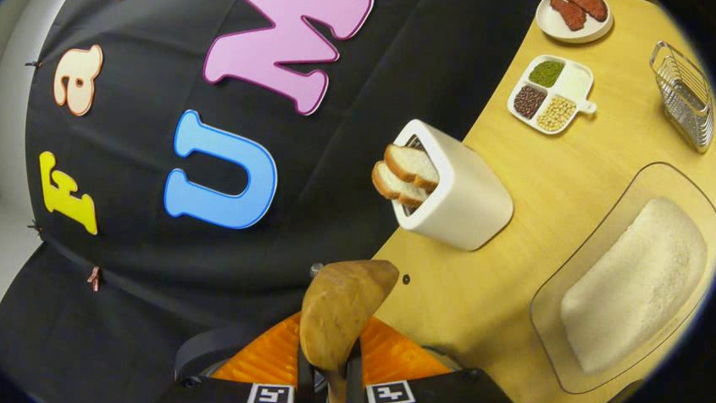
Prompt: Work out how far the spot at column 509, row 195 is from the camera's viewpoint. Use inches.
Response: ~15.8 inches

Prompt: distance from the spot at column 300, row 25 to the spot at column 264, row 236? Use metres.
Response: ~0.594 metres

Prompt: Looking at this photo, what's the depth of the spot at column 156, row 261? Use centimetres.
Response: ~63.3 centimetres

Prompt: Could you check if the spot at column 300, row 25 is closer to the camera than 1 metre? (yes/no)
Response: yes

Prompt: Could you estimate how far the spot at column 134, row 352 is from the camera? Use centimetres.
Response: ~65.9 centimetres

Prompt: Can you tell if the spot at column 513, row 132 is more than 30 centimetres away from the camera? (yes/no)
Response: yes

